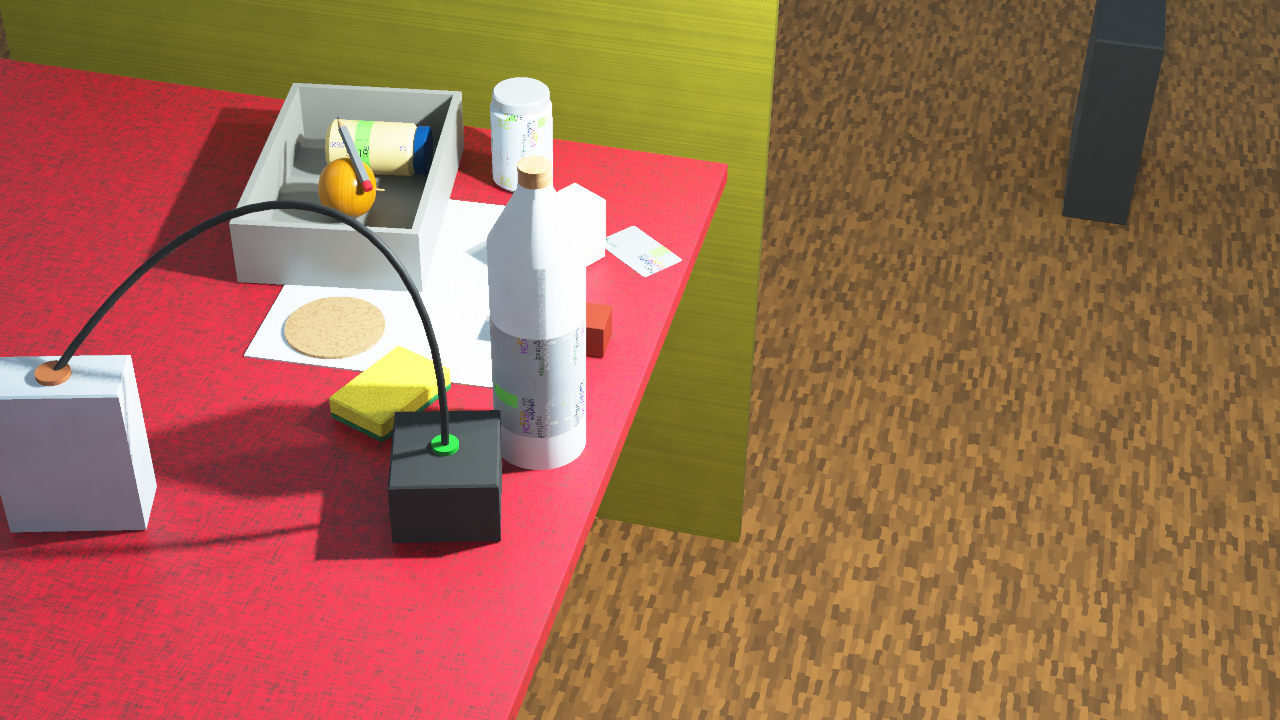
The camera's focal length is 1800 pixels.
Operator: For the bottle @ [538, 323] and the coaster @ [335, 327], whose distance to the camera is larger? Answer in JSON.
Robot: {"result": "coaster"}
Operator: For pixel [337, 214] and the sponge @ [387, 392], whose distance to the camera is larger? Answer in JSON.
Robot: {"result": "sponge @ [387, 392]"}
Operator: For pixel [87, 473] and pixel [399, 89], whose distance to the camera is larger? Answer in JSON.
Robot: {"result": "pixel [399, 89]"}
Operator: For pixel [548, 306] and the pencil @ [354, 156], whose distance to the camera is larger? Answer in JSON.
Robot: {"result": "pencil @ [354, 156]"}
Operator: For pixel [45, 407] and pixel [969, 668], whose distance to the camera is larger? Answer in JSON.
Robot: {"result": "pixel [969, 668]"}
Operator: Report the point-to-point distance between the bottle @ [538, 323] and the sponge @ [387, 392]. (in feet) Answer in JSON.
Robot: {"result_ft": 0.7}
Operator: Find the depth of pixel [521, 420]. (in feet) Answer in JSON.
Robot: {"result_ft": 5.5}
